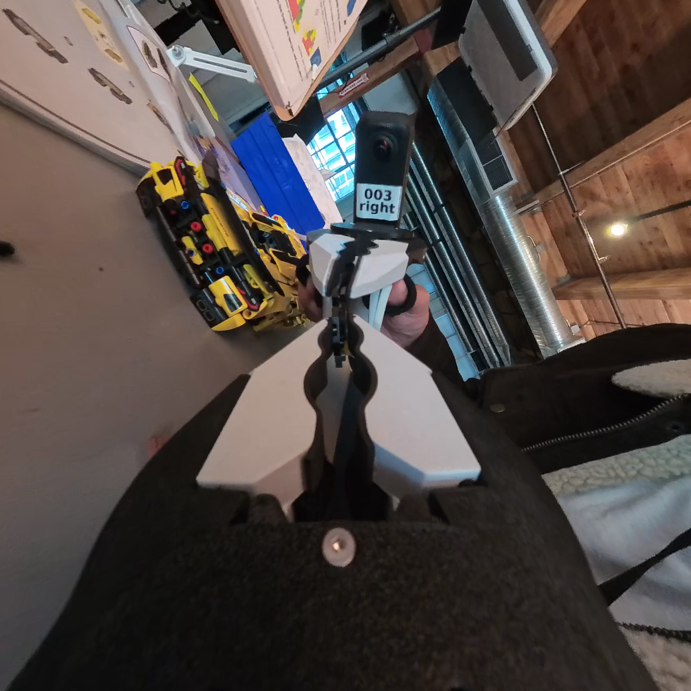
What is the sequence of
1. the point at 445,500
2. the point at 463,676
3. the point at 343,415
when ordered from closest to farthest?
the point at 463,676
the point at 445,500
the point at 343,415

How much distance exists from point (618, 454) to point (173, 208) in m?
0.381

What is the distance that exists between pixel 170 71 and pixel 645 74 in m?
3.566

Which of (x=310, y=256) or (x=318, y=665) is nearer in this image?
(x=318, y=665)

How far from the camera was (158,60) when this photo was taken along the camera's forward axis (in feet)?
0.981

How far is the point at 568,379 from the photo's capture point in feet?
1.002

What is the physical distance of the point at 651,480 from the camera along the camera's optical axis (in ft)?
0.711

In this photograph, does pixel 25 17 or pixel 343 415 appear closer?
pixel 25 17

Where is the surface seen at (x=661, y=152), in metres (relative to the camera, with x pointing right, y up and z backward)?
(2.560, 1.567, -2.348)

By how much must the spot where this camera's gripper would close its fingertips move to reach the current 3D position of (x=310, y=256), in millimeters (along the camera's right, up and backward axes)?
(-22, 42, -30)

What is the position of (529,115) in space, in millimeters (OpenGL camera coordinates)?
(2127, 2654, -3343)

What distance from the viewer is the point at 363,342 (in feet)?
0.370

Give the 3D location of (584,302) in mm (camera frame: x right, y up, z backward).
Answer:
(3256, 581, -3948)

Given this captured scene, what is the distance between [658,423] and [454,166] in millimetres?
5830

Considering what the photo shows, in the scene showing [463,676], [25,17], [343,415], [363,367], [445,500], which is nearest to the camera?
[463,676]

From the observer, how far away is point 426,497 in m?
0.062

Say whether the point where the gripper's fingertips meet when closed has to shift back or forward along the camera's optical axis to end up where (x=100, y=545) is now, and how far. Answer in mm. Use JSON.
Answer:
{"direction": "back", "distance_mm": 99}

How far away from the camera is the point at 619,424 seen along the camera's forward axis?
0.808 ft

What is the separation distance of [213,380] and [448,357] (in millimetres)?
250

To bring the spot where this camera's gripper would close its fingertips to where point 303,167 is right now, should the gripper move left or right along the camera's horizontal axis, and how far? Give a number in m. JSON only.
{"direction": "left", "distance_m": 0.105}

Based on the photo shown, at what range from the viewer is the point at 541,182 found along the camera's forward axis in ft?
12.002

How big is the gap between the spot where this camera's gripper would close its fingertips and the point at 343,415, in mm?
267

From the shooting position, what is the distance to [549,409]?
0.292 m

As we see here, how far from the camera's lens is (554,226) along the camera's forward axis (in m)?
3.839

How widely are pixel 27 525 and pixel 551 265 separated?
200.48 inches

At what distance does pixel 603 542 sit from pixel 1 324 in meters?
0.349

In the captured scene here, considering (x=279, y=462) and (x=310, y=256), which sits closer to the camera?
(x=279, y=462)
